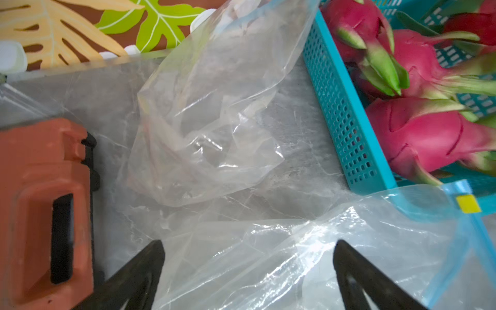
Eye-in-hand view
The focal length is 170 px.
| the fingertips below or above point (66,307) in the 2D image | above |
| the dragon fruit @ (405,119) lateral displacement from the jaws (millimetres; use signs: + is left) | -188 |
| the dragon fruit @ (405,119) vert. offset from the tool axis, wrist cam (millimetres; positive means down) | -29 |
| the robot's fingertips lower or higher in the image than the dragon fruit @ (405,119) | lower |
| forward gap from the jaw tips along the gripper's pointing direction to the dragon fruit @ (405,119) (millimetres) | 138 |
